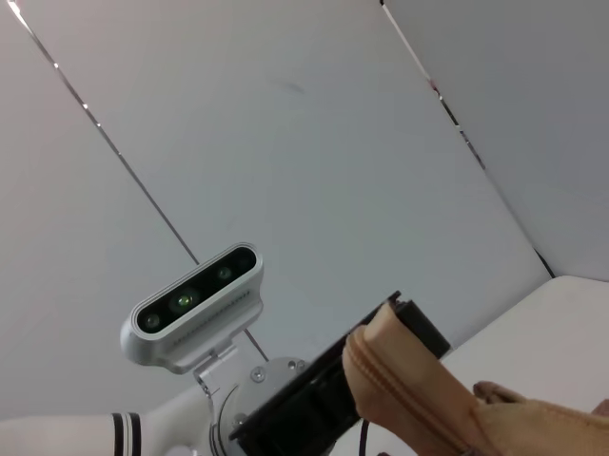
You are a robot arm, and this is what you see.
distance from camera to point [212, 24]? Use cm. 77.0 centimeters.
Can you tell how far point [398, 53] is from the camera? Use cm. 82.0 centimeters.
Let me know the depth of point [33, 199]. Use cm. 73.6 centimeters.
